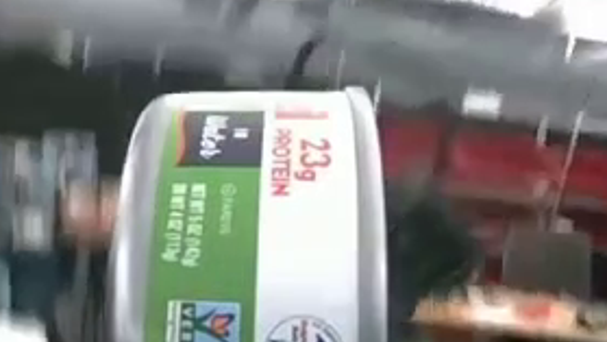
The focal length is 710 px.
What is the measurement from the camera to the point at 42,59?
354.8 centimetres

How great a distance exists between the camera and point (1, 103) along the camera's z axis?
3452mm

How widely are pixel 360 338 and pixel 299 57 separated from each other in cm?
412.7

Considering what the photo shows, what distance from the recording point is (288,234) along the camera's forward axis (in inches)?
3.51

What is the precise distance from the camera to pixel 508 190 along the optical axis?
4.37 m

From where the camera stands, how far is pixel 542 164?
14.403 feet

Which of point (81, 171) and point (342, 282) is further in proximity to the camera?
point (81, 171)

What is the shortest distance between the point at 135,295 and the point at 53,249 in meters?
2.52

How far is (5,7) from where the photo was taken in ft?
12.61

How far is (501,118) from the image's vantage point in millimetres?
4355

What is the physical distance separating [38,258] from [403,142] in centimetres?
245.9

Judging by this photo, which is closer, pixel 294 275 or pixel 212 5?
pixel 294 275

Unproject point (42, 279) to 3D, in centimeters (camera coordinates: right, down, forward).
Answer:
(-95.1, 39.0, 242.9)

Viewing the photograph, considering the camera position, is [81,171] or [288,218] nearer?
[288,218]

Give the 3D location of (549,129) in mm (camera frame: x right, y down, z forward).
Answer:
(1343, -210, 4392)

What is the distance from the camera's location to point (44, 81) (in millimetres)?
3525

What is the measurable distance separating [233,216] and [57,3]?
412.1cm

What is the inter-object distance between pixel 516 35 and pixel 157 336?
14.699ft

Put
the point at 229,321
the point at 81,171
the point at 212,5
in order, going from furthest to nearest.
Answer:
the point at 212,5, the point at 81,171, the point at 229,321

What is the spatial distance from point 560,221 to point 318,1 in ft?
6.02

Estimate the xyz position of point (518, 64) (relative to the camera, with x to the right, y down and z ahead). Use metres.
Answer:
(1.157, -0.572, 4.357)

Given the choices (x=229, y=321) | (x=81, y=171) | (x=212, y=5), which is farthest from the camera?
(x=212, y=5)

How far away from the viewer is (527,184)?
14.359 feet
